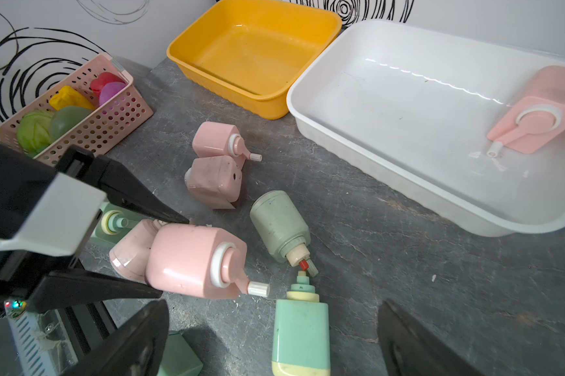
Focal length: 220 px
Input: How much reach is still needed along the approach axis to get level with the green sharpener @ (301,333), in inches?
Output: 2.5
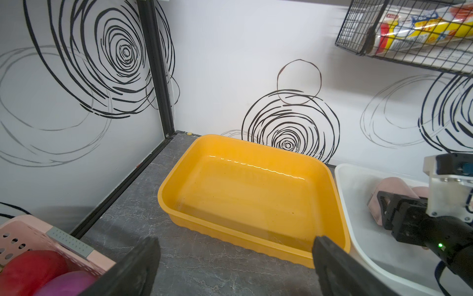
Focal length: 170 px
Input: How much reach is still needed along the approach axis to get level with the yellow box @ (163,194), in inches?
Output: 7.3
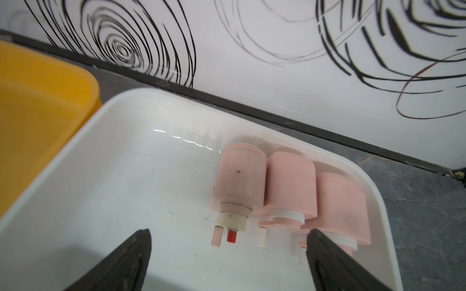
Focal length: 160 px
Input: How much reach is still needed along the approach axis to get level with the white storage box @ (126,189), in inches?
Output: 4.2
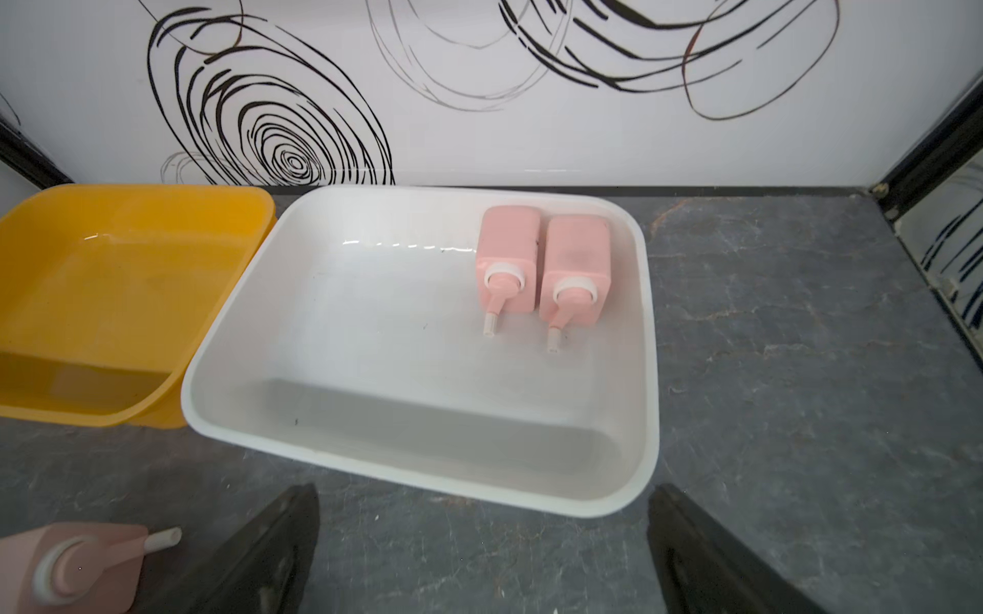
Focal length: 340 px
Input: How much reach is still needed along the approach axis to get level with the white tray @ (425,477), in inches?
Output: 3.3
